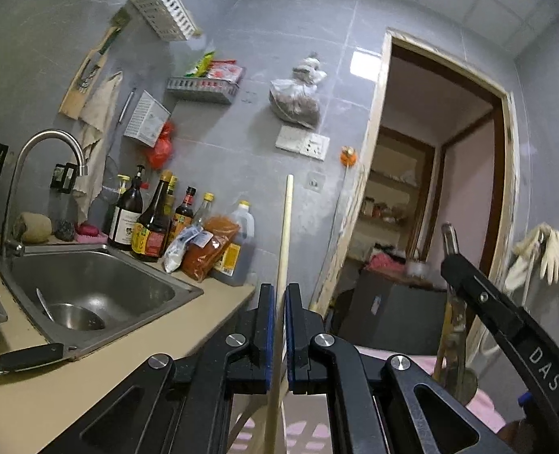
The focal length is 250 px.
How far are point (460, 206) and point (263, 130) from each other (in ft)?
4.717

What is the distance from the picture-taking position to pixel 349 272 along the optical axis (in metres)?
2.026

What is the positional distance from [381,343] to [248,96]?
1271mm

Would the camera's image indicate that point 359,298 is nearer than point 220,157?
No

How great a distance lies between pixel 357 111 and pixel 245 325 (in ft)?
2.909

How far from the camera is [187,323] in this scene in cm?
39.1

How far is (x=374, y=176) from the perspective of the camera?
6.797 ft

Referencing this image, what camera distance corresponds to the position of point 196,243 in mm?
681

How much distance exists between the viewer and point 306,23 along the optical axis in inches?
32.37

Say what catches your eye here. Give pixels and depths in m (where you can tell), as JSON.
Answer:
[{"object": "wooden stick", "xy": [283, 239]}, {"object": "sink", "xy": [86, 278], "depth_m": 0.499}]

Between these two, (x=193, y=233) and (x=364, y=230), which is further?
(x=364, y=230)

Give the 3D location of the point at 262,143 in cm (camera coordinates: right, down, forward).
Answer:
(-5.9, -28.5, 81.7)

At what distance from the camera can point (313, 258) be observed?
2.594ft

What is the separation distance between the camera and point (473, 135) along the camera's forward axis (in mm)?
1298

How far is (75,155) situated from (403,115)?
2.331m

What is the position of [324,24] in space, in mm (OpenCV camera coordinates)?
(202, -902, 815)

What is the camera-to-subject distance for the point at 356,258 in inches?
78.13

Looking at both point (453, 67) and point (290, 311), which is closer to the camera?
point (290, 311)
